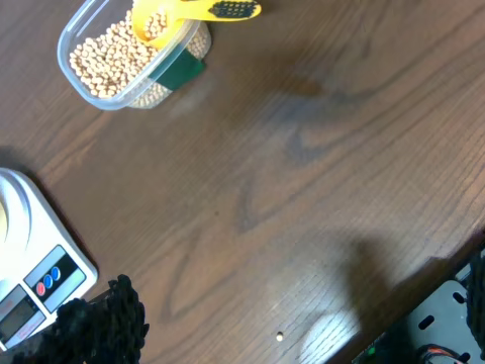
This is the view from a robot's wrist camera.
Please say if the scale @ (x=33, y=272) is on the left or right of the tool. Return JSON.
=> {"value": "left"}
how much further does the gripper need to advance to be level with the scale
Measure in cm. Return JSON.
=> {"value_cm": 23.2}
